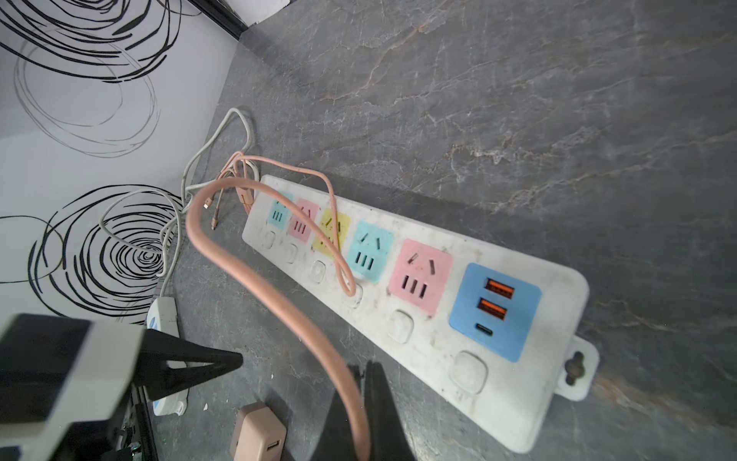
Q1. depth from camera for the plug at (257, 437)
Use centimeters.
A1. roughly 22.1 centimeters

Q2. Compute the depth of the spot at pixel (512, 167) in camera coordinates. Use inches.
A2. roughly 6.4 inches

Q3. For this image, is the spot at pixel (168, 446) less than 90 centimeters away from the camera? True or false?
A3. true

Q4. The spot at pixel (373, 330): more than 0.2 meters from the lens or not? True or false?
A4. false

